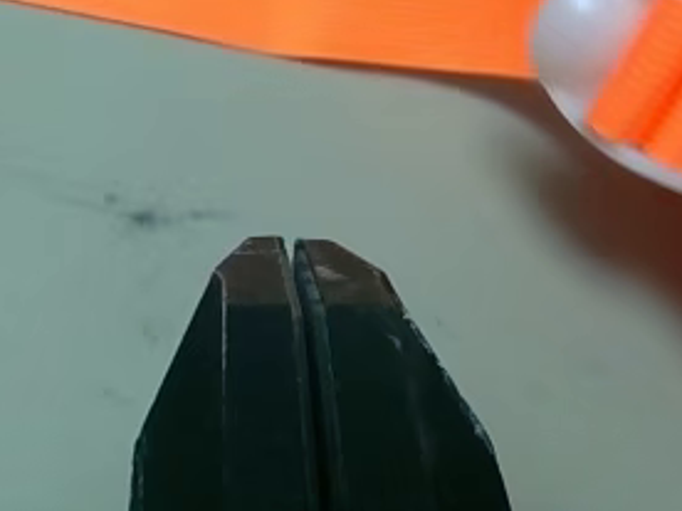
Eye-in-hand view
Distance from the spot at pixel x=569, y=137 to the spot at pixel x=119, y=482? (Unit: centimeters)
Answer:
12.9
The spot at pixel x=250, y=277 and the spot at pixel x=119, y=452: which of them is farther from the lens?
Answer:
spot at pixel x=119, y=452
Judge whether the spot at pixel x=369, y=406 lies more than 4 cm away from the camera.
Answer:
Yes
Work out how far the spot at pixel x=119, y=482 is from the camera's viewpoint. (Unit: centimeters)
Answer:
15.7
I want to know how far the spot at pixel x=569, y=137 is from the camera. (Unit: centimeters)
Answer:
22.7
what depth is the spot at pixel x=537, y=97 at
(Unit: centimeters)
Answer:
23.0
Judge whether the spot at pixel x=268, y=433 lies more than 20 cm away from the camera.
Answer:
No
